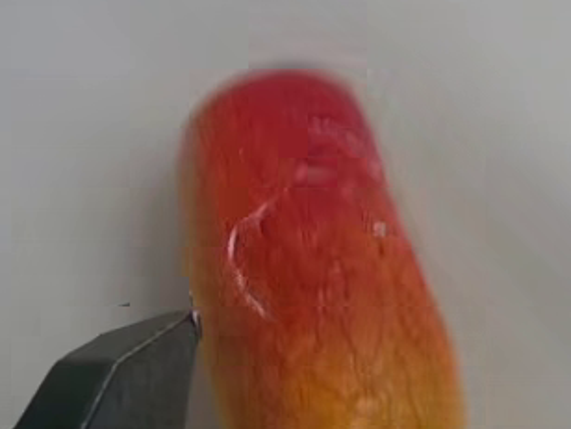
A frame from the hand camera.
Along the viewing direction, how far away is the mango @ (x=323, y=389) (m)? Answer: About 0.128 m from the camera.
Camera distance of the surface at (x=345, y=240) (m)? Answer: Roughly 0.145 m from the viewpoint.
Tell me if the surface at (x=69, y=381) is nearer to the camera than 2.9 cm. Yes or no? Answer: no
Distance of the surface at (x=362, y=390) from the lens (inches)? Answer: Approximately 5.1 in.
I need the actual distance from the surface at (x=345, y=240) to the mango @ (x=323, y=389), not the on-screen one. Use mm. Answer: I get 32 mm.
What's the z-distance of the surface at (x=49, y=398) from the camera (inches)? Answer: Approximately 2.8 in.
